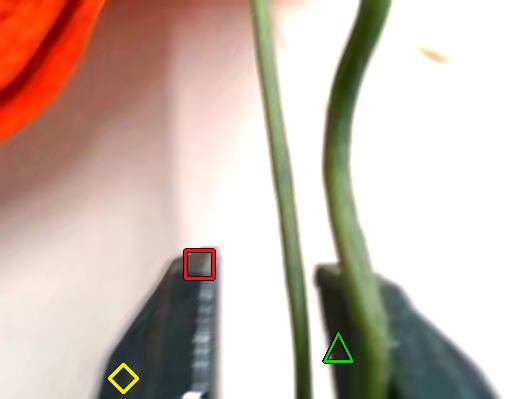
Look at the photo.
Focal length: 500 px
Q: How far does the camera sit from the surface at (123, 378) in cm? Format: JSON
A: {"result_cm": 6.2}
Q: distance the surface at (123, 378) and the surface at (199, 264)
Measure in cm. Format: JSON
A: {"result_cm": 2.3}
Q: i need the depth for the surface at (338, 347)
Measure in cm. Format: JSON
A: {"result_cm": 7.4}
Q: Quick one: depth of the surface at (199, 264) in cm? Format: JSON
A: {"result_cm": 8.0}
